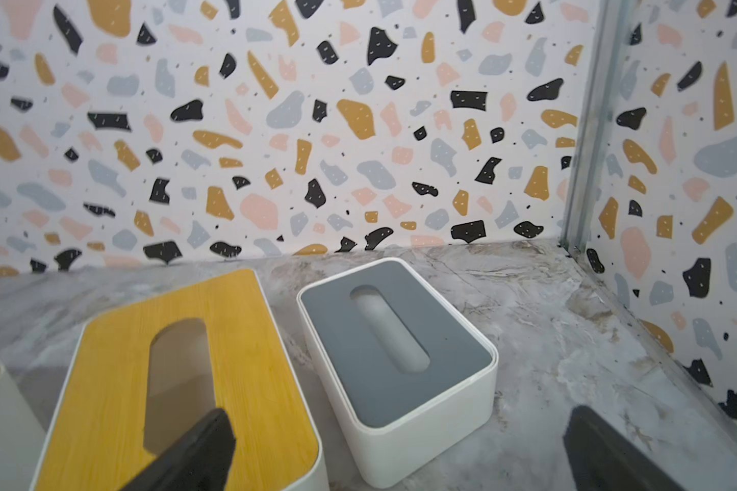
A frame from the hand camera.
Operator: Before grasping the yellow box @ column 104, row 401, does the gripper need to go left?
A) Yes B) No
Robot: A
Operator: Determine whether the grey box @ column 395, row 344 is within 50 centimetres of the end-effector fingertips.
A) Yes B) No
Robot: A
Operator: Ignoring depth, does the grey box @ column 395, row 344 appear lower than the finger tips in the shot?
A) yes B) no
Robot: B
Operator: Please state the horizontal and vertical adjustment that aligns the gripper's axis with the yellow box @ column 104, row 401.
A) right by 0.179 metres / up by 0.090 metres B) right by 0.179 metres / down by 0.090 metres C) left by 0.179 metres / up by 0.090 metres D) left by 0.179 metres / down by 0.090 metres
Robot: D
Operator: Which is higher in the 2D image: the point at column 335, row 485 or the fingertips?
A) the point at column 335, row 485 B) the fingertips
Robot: B
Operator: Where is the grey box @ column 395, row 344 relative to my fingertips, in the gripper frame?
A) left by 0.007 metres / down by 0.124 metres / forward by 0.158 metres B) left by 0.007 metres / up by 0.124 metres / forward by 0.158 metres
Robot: A
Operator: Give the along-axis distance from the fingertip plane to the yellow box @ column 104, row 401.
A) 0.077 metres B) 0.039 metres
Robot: A
